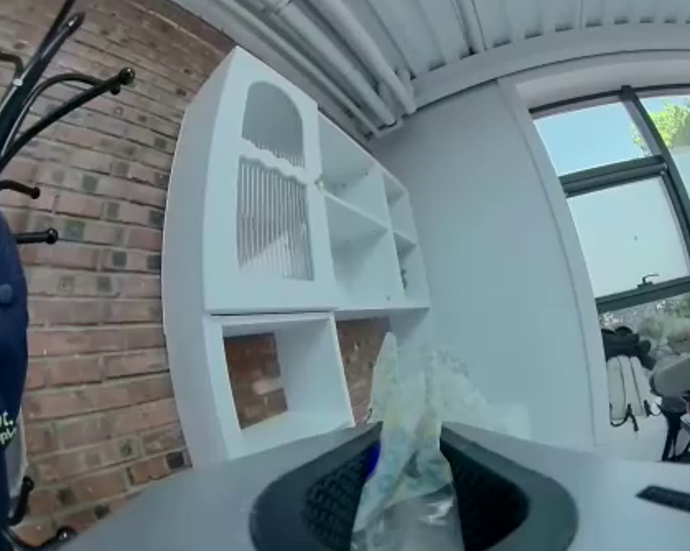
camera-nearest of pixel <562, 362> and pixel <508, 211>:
pixel <562, 362>
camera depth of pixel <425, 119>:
163.7cm
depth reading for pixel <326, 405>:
57.6cm
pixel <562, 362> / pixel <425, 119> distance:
186.7cm
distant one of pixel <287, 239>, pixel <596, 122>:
pixel <596, 122>
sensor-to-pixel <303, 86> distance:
133.0cm
